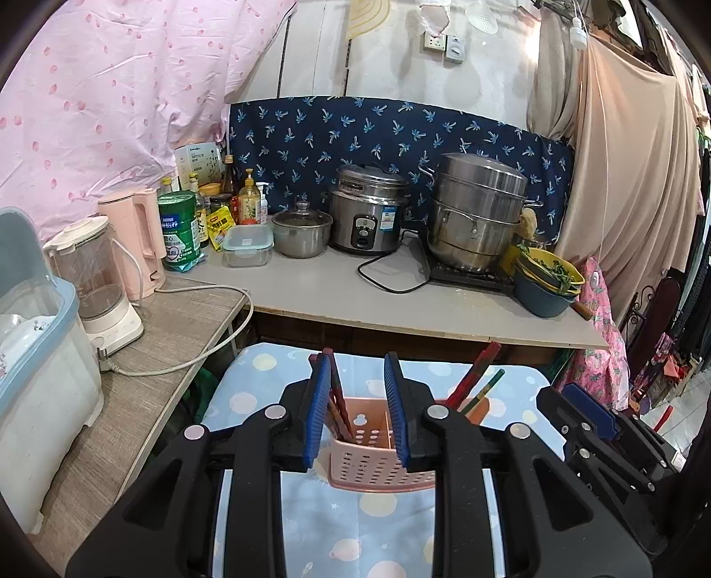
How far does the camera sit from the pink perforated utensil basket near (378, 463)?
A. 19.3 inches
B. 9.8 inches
B
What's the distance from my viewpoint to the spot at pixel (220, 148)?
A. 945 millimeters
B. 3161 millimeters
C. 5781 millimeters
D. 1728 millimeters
A
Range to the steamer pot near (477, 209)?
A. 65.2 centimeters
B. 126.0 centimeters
A
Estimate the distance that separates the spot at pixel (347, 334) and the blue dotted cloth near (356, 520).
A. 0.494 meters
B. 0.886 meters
A
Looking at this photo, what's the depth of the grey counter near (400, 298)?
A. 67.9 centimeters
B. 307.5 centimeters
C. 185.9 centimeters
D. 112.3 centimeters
A
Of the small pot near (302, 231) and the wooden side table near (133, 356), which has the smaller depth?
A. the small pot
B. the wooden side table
B
